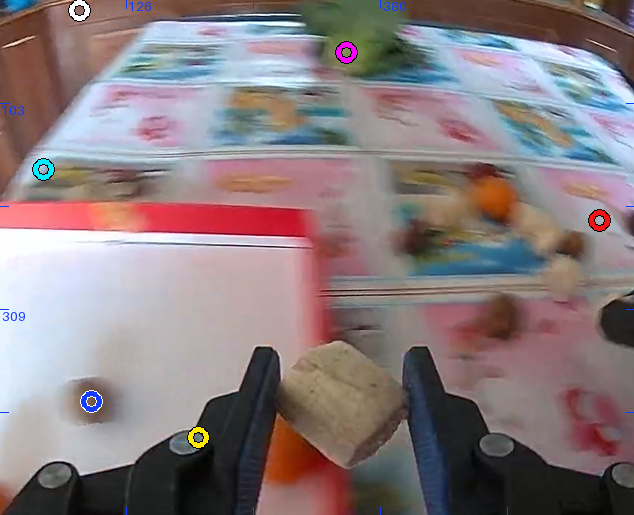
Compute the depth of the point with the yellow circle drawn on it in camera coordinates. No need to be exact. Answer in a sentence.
From the viewpoint of this photo, the point with the yellow circle drawn on it is 8 cm away.
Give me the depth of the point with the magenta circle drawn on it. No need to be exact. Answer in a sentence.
In camera coordinates, the point with the magenta circle drawn on it has a depth of 46 cm.
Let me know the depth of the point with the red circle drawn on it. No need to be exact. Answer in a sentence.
From the viewpoint of this photo, the point with the red circle drawn on it is 32 cm away.
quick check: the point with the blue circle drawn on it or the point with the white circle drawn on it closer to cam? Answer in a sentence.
The point with the blue circle drawn on it and the point with the white circle drawn on it differ in depth, and the closer of them is the point with the blue circle drawn on it.
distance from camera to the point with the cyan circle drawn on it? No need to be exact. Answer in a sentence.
Judging by eye, the point with the cyan circle drawn on it is 32 cm from the camera.
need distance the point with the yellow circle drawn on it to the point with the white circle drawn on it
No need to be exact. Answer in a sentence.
The point with the white circle drawn on it lies at a distance from the point with the yellow circle drawn on it of about 146 cm.
